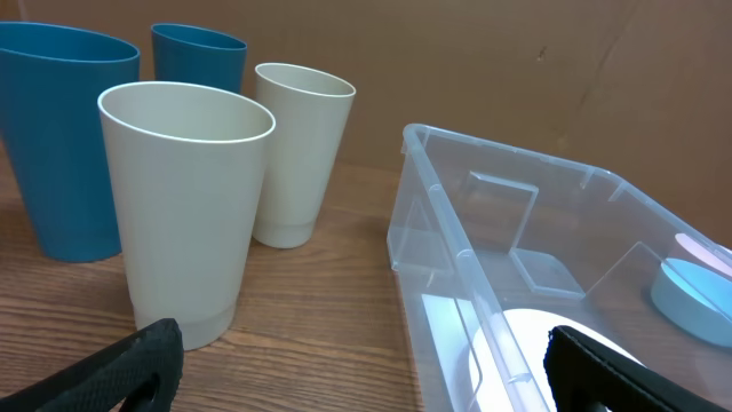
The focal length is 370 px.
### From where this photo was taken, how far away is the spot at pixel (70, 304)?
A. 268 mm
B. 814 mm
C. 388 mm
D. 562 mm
A

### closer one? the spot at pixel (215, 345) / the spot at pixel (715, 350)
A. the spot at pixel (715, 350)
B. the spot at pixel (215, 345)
B

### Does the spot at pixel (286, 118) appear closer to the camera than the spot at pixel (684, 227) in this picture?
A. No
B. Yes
B

